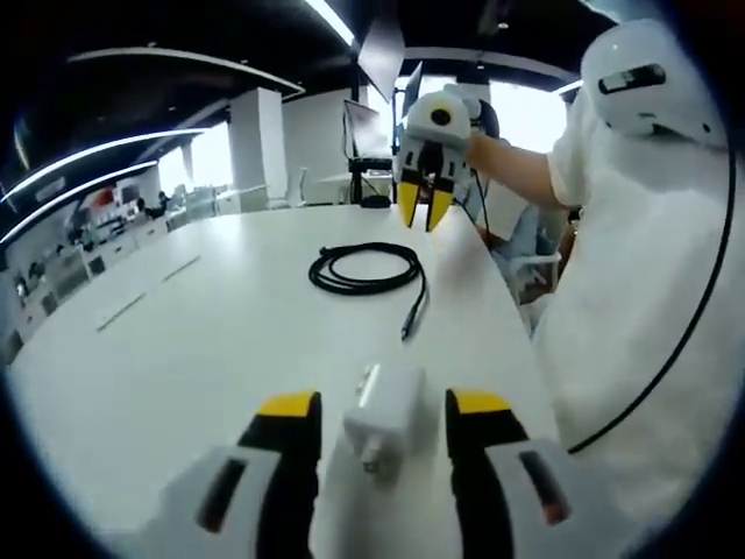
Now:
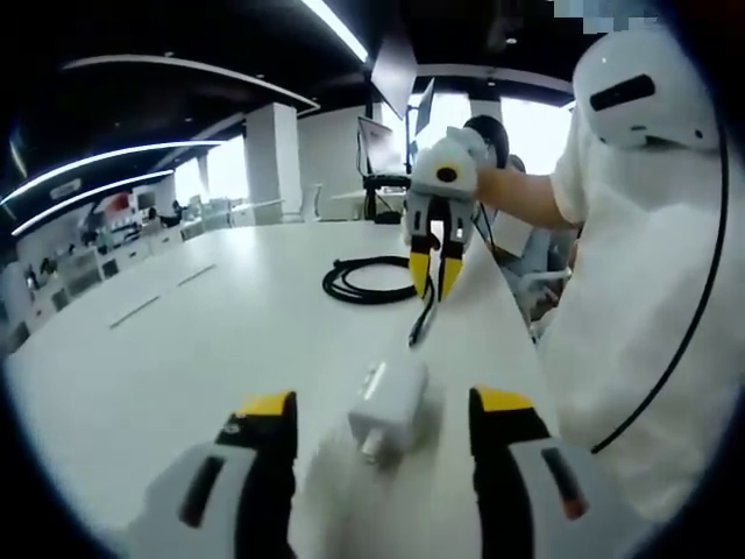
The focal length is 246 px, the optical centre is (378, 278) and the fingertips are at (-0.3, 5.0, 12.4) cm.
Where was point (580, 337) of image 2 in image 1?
[581, 324]
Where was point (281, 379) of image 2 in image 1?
[272, 380]
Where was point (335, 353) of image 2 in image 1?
[326, 350]
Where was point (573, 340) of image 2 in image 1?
[573, 327]
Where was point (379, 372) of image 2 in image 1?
[373, 375]
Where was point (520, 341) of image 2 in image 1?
[513, 333]
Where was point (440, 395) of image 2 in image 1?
[436, 393]
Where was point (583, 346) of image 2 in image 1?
[585, 333]
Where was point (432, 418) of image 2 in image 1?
[430, 418]
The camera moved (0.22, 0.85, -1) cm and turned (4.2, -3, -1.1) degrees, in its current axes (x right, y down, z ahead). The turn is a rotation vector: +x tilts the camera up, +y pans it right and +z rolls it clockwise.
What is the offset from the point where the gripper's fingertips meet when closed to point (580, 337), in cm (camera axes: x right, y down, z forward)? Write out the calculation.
In image 1: (581, 324)
Lens distortion: too large to triangulate
Estimated depth: about 15.7 cm
Right of the camera: about 17.9 cm
Down from the camera: about 5.2 cm
Offset = (right, down, depth) - fingertips = (17.9, 5.2, 15.7) - (-0.3, 5.0, 12.4) = (18.2, 0.2, 3.3) cm
Would the fingertips close on that exact spot? no
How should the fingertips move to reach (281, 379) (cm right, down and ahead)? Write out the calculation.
In image 1: (272, 380)
Lens distortion: too large to triangulate
Estimated depth: about 17.5 cm
Right of the camera: about -7.8 cm
Down from the camera: about 8.1 cm
Offset = (right, down, depth) - fingertips = (-7.8, 8.1, 17.5) - (-0.3, 5.0, 12.4) = (-7.5, 3.1, 5.1) cm
Would the fingertips close on that exact spot? no
